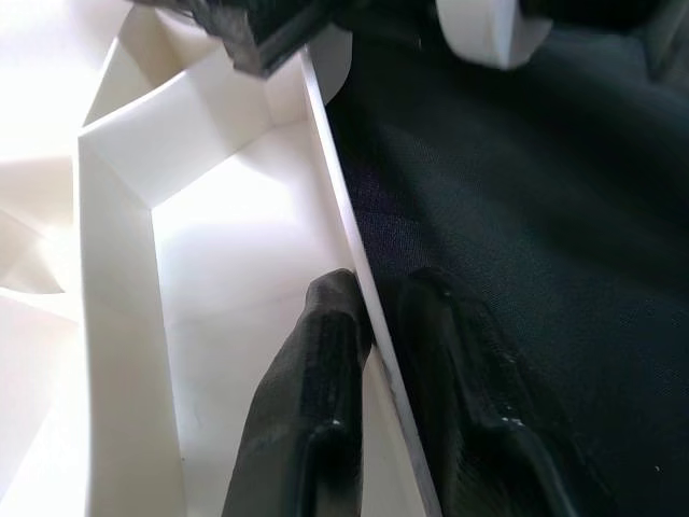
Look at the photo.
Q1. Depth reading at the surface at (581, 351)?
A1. In camera coordinates, the surface at (581, 351) has a depth of 0.113m.

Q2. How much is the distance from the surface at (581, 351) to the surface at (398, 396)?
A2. The distance separating the surface at (581, 351) and the surface at (398, 396) is roughly 0.064m.

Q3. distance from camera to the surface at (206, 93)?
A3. In camera coordinates, the surface at (206, 93) has a depth of 0.134m.

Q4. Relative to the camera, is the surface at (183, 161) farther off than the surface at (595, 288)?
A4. Yes.

